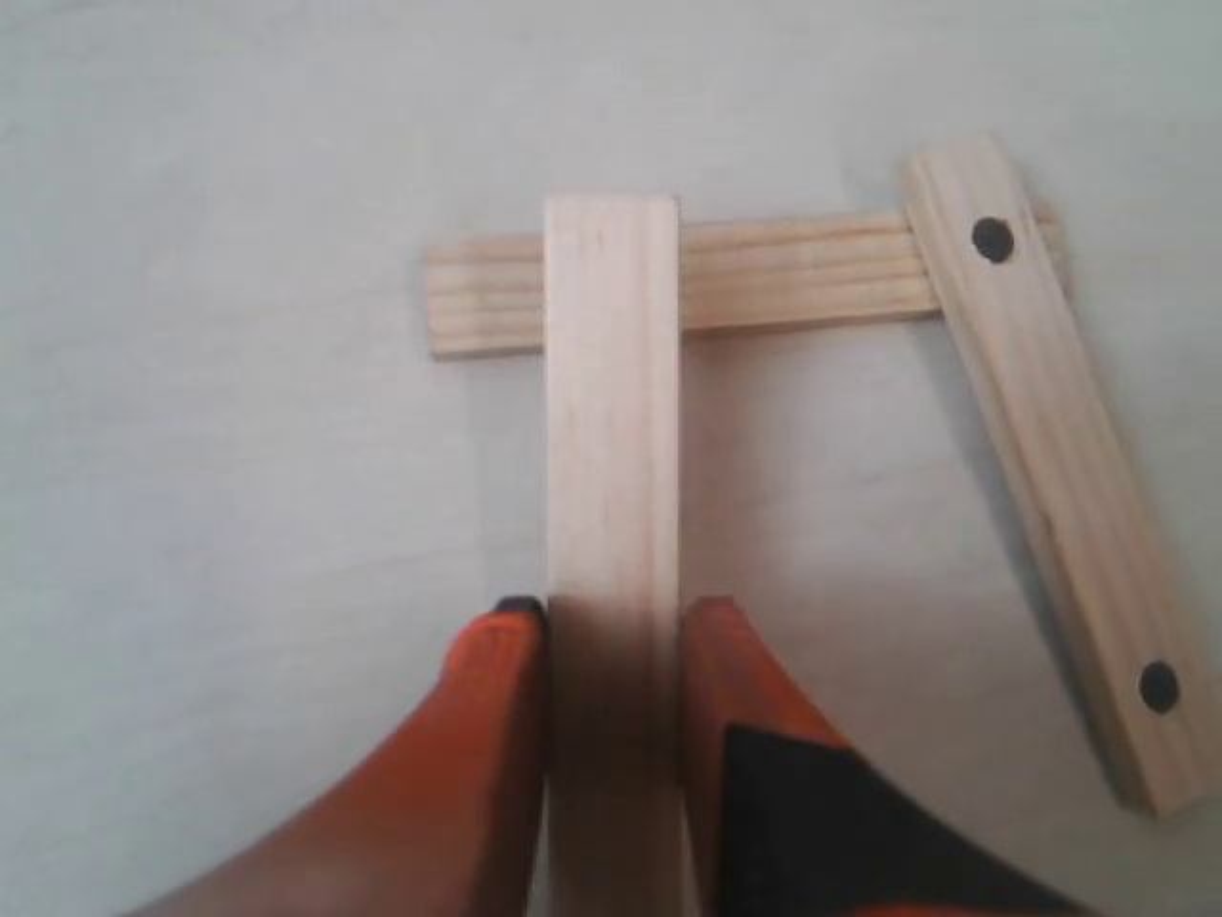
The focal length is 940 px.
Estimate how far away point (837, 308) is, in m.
0.16
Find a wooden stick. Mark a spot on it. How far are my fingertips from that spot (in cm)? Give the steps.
Where the fingertips would meet: at (621, 665), depth ≈ 12.0 cm
Wooden stick: at (1135, 644), depth ≈ 14.3 cm
Ahead = object depth - fingertip depth = 14.3 - 12.0 = 2.3 cm
Right of the fingertips ≈ 7.7 cm
Down from the fingertips ≈ 0.3 cm
Total distance = √(ahead² + right² + down²) = √(2.3² + 7.7² + 0.3²) = 8.0 cm
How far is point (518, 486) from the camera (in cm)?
14.7
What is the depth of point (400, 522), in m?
0.14
